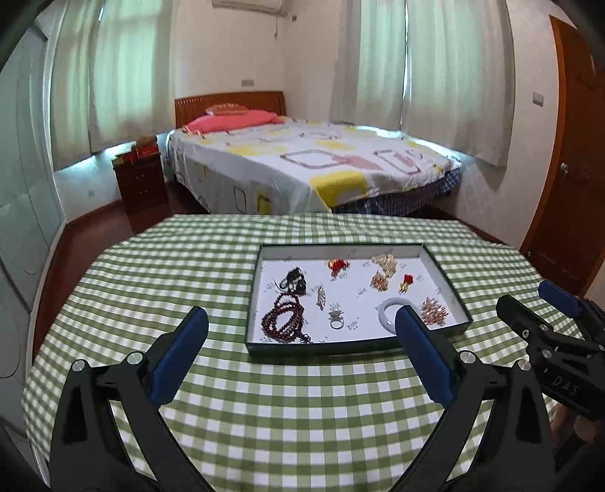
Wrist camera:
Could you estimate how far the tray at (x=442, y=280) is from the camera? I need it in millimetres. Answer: 363 mm
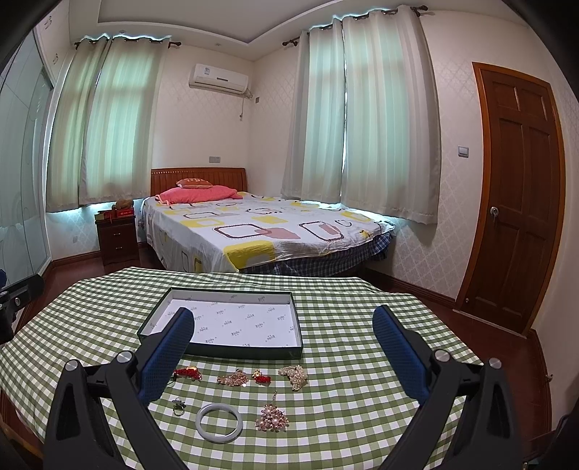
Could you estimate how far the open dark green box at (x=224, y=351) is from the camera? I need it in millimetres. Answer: 363 mm
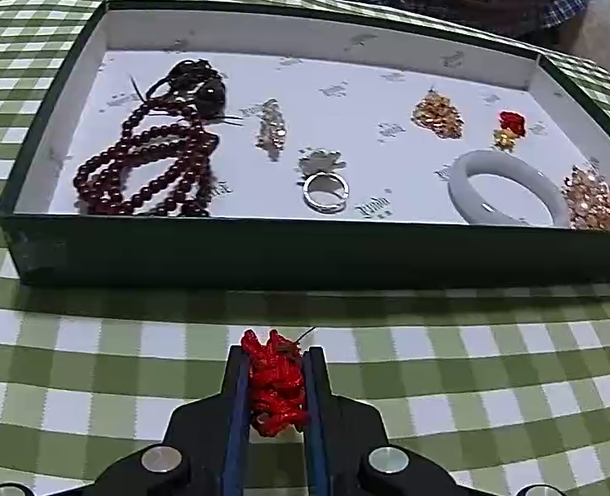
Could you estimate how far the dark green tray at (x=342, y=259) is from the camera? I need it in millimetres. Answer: 172 mm
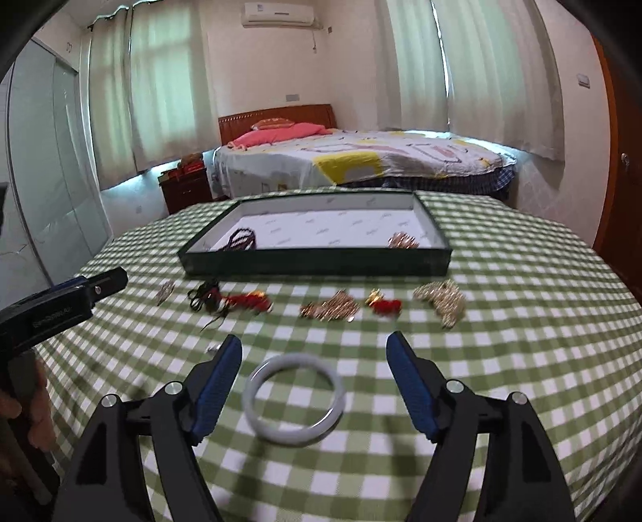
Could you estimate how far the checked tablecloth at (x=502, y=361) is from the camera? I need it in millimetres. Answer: 142 mm
